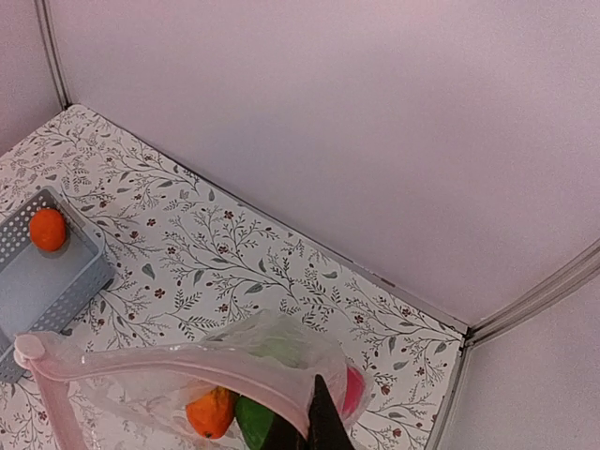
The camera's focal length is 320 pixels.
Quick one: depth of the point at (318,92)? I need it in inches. 15.2 in
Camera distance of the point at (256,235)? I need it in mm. 569 mm
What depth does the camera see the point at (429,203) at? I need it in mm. 419 mm
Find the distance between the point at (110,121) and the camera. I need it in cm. 68.0 cm
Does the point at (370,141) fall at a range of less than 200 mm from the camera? no
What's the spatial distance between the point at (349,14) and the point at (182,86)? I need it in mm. 322 mm
